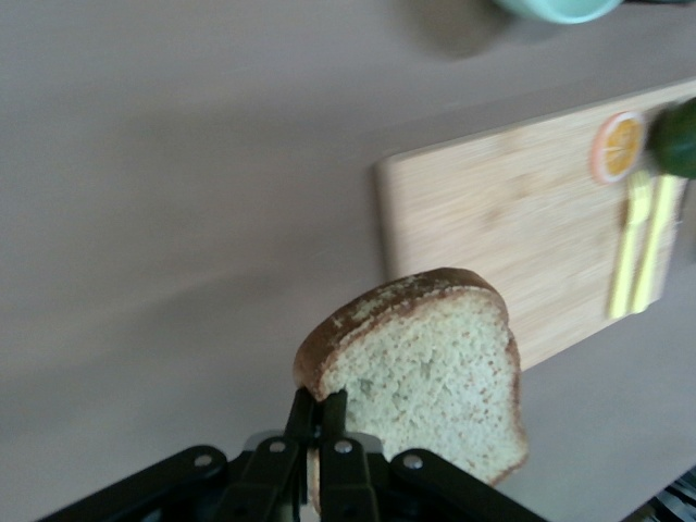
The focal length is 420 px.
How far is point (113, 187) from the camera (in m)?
0.217
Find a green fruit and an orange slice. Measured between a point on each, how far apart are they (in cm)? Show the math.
Green fruit: at (672, 140), depth: about 33.1 cm
Orange slice: at (620, 141), depth: about 34.4 cm
Offset across the image: about 3.3 cm
Depth offset = 34.4 - 33.1 = 1.3 cm
Distance = sqrt(offset across the image^2 + depth offset^2) = sqrt(3.3^2 + 1.3^2) = 3.5 cm
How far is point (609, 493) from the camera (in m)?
0.635
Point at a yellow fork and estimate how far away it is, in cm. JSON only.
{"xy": [638, 179], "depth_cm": 37.2}
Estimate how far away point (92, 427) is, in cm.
25.8
